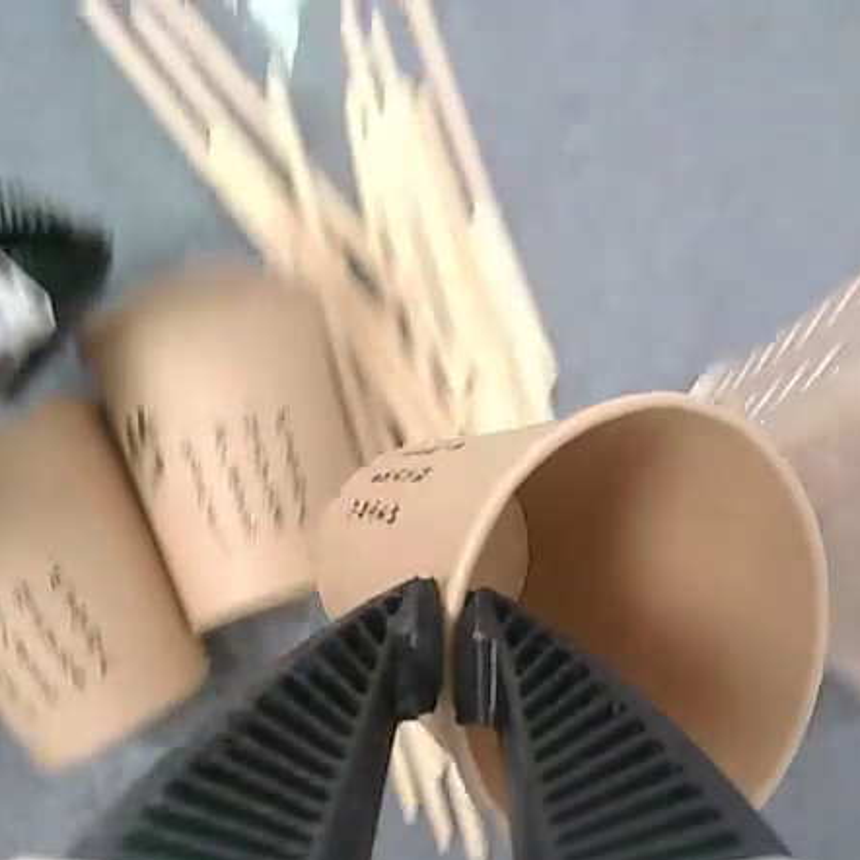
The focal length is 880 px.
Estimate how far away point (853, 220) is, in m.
0.370
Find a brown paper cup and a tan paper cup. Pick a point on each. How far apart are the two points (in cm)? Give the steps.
Brown paper cup: at (213, 358), depth ≈ 24.1 cm
Tan paper cup: at (26, 555), depth ≈ 23.1 cm
Offset across the image ≈ 6.9 cm
Depth offset = 24.1 − 23.1 = 1.0 cm
Straight-line distance = √(offset across the image² + depth offset²) = √(6.9² + 1.0²) = 7.0 cm
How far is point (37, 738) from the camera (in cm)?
23.6
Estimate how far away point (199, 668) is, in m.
0.261
